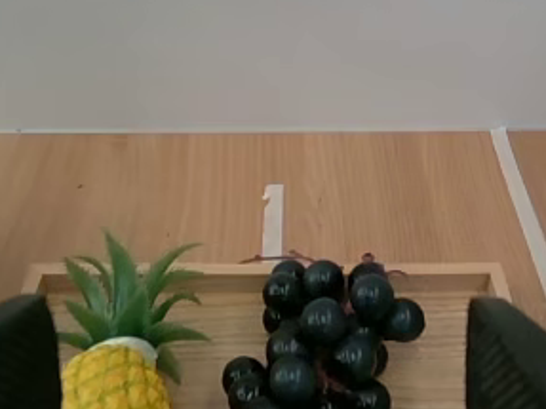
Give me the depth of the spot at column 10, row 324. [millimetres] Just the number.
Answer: 106
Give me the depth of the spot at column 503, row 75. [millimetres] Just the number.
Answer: 505
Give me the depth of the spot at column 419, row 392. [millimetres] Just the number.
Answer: 373
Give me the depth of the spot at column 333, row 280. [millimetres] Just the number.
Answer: 372
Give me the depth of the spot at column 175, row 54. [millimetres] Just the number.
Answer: 504
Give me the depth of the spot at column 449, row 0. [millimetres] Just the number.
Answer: 465
